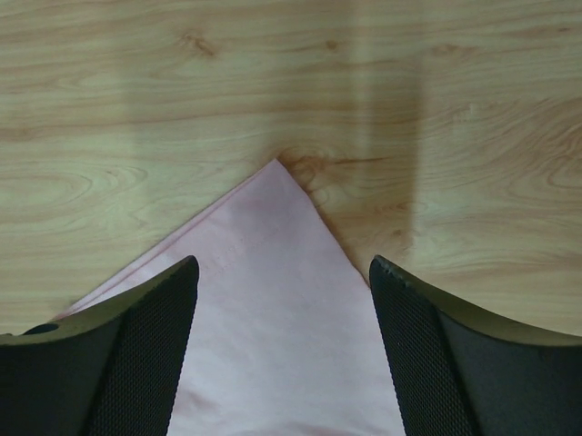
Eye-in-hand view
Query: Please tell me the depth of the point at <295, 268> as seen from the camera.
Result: 7.1in or so.
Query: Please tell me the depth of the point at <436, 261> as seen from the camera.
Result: 6.7in or so.
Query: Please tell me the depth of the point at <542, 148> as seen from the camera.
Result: 5.8in or so.
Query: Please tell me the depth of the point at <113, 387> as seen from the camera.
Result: 2.9in or so.
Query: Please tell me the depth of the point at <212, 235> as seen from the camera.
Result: 7.1in or so.
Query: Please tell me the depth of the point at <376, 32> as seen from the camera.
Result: 5.5in or so.
